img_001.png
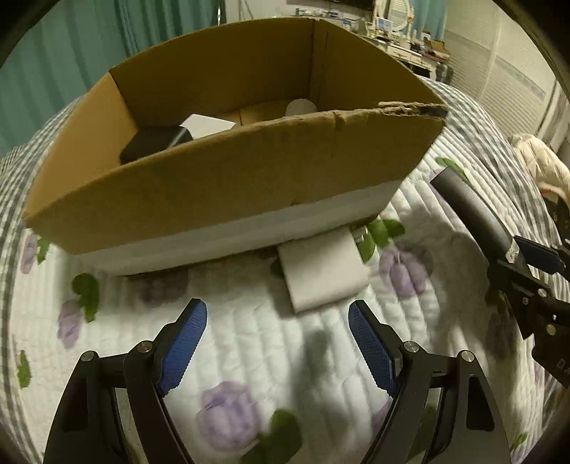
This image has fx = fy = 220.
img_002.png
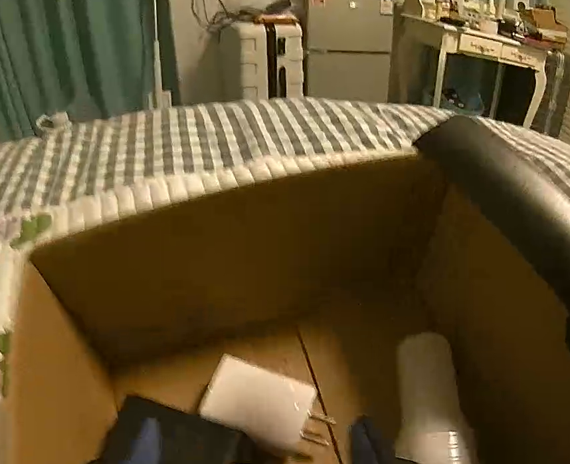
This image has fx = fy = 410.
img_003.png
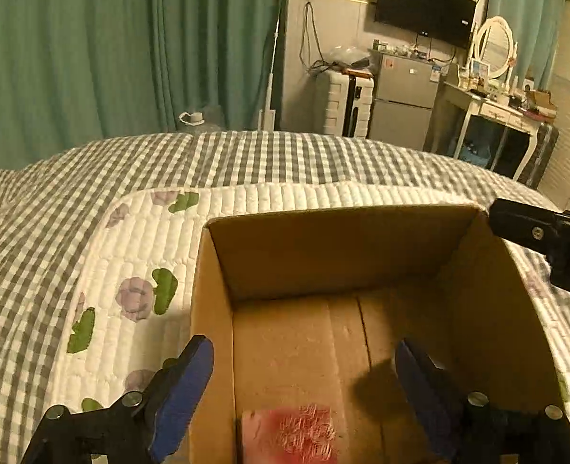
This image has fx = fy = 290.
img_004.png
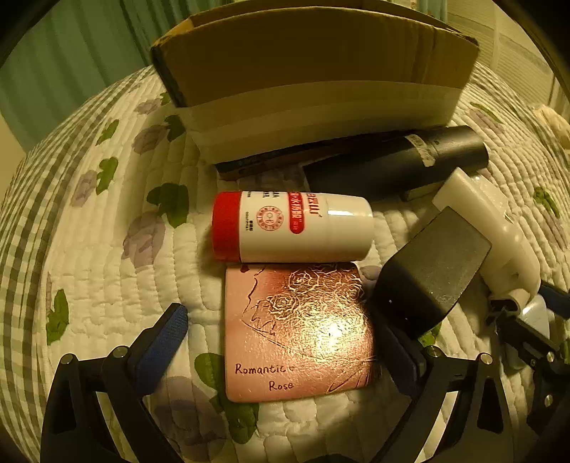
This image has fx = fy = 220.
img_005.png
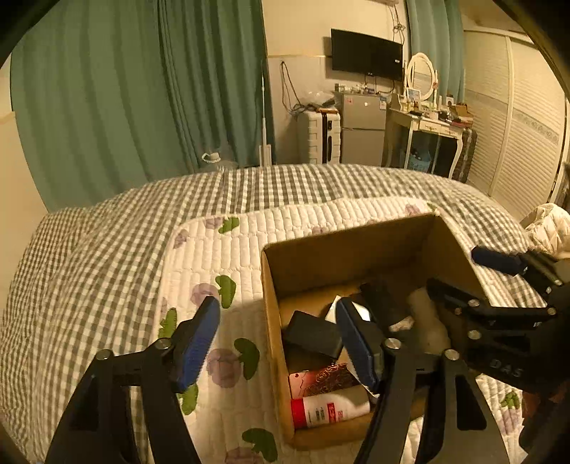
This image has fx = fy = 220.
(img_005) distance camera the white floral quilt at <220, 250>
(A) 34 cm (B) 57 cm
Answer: A
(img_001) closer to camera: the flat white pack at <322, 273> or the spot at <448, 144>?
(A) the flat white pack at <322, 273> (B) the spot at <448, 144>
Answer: A
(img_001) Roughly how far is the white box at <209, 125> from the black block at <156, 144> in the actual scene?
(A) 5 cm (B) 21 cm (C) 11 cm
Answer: A
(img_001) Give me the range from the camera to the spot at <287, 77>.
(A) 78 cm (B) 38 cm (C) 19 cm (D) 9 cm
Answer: C
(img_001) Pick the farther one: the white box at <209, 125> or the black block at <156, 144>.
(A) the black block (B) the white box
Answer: B
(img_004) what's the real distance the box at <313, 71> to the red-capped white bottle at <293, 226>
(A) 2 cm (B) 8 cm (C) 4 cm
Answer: B
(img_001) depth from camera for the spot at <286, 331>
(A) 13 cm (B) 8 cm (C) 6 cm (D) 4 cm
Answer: A
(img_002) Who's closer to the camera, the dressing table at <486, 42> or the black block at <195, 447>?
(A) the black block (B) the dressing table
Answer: A
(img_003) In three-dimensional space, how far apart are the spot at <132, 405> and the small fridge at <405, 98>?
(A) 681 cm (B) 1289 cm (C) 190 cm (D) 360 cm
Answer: C
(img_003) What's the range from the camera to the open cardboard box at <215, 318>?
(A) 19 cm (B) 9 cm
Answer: A
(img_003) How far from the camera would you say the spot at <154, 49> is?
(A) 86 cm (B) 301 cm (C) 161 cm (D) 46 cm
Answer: C
